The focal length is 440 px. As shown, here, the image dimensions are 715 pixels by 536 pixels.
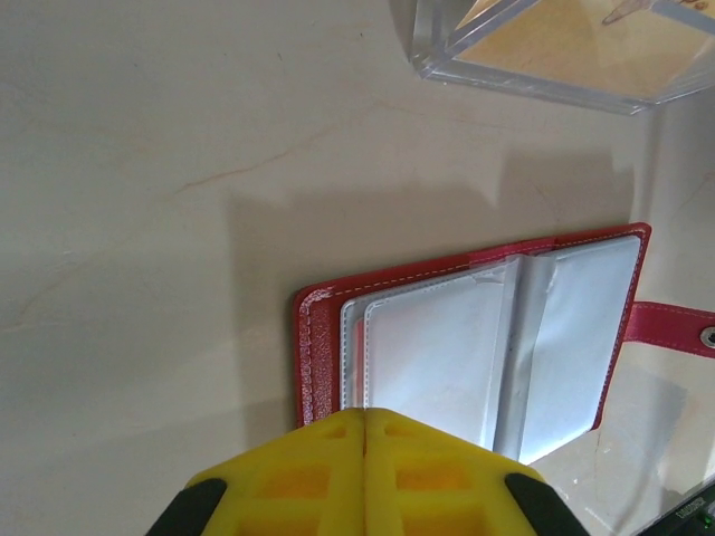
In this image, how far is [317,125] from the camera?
102 millimetres

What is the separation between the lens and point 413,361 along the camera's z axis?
0.131 metres

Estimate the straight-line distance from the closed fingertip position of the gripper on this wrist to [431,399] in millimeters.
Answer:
53

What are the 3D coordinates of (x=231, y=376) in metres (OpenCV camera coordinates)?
(-0.032, 0.028, 0.111)

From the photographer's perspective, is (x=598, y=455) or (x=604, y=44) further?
(x=598, y=455)

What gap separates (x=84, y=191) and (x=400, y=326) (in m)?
0.082

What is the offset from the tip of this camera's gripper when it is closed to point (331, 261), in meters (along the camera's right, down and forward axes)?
(-0.009, -0.036, 0.022)

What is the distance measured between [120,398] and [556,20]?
136 millimetres

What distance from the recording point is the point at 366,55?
10.2 centimetres

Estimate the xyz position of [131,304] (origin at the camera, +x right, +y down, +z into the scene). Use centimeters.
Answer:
(-4.8, 0.8, 9.3)

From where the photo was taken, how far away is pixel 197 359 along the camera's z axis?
0.343 feet

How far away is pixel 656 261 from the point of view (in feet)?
0.678

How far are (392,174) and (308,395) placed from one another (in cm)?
6.3

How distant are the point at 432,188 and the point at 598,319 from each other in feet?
0.331

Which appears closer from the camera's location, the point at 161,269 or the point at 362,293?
the point at 161,269

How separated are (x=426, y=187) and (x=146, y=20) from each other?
0.076 metres

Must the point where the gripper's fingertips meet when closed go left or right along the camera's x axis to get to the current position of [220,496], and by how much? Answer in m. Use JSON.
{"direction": "left", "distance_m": 0.021}

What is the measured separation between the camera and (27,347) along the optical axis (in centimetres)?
8.6

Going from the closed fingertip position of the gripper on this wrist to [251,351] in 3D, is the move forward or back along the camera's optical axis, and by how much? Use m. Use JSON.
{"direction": "forward", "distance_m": 0.018}

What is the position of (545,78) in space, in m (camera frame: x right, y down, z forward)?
(0.057, -0.057, 0.132)

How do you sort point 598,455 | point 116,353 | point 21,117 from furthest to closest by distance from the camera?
1. point 598,455
2. point 116,353
3. point 21,117

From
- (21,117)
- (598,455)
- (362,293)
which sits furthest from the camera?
(598,455)

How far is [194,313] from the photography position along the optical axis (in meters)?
0.101

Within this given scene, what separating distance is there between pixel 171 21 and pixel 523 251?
120 millimetres

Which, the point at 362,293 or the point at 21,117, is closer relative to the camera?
the point at 21,117

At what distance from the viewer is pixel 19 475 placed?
0.092 m

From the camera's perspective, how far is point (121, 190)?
3.36 inches
